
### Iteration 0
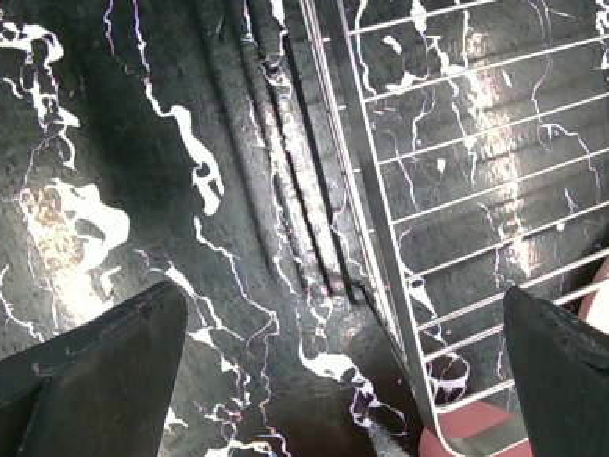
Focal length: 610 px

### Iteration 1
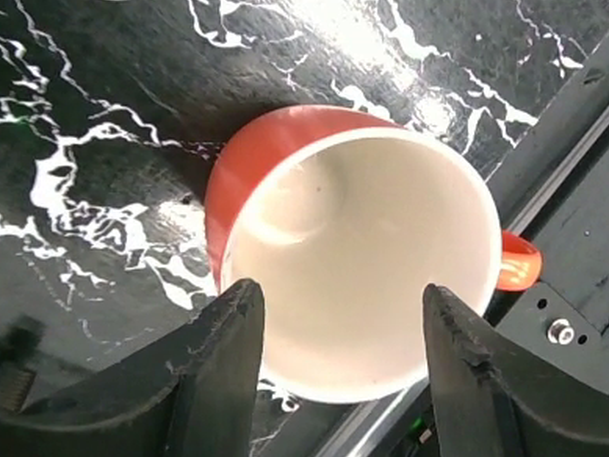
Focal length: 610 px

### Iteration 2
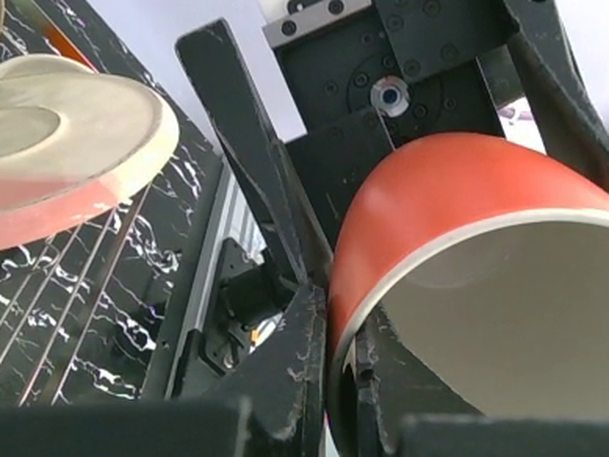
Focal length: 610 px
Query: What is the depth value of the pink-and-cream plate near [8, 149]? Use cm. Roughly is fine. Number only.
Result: 36
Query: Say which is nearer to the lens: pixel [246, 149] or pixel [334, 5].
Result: pixel [246, 149]
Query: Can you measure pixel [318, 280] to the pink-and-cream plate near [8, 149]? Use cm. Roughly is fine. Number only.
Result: 27
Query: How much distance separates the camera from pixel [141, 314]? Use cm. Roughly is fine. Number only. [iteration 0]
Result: 12
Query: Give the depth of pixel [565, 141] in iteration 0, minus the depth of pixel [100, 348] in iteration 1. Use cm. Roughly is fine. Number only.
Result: 7
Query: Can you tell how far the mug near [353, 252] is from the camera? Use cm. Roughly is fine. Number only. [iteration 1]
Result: 24
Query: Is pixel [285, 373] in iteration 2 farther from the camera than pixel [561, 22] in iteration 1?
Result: No
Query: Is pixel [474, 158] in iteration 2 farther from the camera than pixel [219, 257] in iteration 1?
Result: No
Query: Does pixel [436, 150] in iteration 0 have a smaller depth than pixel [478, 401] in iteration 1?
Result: No
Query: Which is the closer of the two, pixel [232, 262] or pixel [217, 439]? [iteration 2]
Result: pixel [217, 439]
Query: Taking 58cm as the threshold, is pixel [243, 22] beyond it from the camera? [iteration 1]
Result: No
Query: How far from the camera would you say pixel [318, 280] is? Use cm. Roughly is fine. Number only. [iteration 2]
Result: 16
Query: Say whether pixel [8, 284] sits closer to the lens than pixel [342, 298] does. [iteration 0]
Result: Yes
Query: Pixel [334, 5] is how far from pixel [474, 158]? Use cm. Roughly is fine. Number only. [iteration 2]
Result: 12
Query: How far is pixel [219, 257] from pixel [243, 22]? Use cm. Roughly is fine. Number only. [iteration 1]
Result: 11
